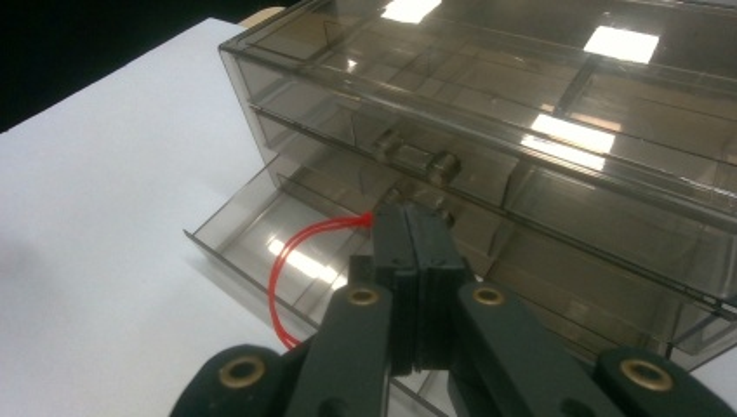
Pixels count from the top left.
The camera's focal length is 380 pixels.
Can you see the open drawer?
Yes.
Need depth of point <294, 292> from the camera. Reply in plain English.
Roughly 21.1 cm.
